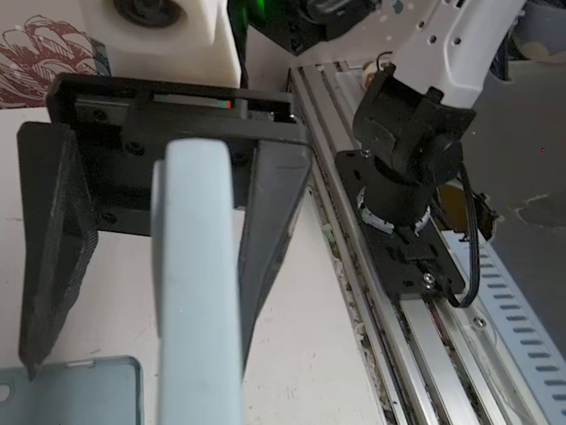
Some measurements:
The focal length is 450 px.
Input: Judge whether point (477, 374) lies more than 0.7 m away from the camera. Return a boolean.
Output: False
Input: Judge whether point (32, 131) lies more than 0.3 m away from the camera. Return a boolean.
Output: False
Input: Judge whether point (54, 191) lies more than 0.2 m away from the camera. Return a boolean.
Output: False
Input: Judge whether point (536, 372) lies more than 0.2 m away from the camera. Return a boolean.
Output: True
